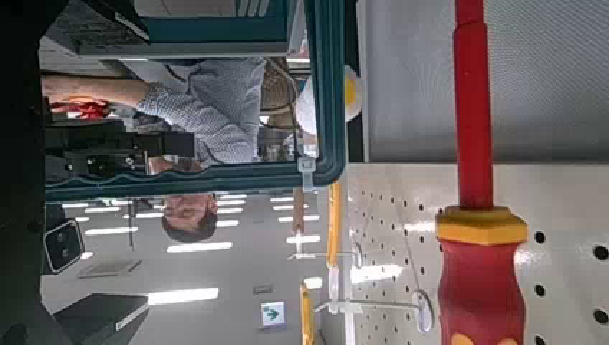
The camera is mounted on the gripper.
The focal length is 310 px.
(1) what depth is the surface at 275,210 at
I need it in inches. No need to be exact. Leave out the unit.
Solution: 159
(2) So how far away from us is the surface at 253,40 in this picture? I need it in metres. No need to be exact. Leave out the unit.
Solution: 0.30
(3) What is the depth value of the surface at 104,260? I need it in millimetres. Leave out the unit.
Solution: 3806
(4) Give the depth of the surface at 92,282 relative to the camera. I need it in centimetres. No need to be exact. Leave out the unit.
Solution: 351
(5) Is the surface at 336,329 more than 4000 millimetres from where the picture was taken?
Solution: no
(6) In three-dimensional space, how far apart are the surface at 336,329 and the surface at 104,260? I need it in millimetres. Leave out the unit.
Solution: 3059
